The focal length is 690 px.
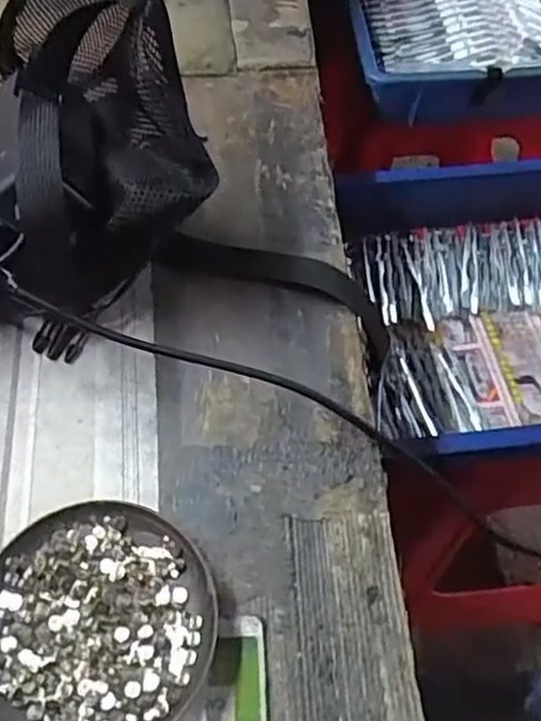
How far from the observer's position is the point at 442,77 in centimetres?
71.6

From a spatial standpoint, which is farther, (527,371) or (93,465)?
(527,371)

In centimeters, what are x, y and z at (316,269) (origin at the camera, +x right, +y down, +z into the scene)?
(3.0, -6.1, 45.9)

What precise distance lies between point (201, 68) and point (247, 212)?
168 millimetres

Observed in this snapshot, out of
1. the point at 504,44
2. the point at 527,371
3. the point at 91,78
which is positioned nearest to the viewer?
the point at 91,78

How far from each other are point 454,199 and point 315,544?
0.415 m

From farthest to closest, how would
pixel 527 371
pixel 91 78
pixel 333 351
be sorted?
pixel 527 371, pixel 91 78, pixel 333 351

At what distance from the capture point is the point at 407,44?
0.765 meters

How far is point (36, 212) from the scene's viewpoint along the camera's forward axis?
389 mm

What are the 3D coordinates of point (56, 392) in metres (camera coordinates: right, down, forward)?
(-0.132, 0.019, 0.421)

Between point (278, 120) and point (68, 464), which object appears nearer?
point (68, 464)

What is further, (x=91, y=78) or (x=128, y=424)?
(x=91, y=78)

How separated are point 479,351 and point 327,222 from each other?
21.5 cm

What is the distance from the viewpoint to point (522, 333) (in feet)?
2.086

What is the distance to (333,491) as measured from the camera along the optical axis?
15.42 inches

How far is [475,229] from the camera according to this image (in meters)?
0.686

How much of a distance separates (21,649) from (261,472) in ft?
0.492

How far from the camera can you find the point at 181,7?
24.63 inches

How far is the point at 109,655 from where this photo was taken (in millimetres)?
330

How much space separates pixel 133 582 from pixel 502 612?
0.599 meters

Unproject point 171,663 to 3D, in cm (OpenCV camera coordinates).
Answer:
(-4.7, 14.0, 33.1)

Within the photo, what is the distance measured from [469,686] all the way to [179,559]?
0.733 metres

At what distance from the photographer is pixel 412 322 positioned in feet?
2.087
